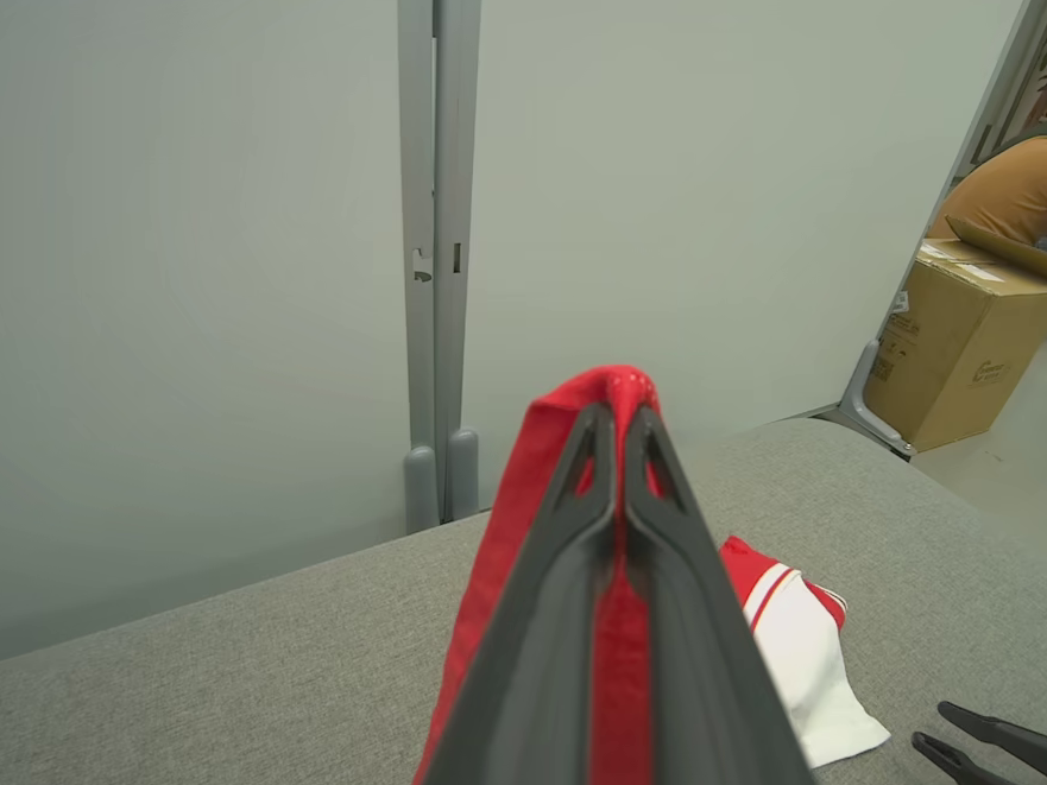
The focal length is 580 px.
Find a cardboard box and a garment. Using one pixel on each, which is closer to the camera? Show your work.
Cardboard box: at (989, 289), depth: about 110.4 cm
Garment: at (1032, 196), depth: about 183.7 cm
Comparison: 110.4 < 183.7
Answer: cardboard box
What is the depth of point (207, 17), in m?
0.358
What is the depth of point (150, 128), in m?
0.374
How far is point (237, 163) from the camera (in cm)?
40.8
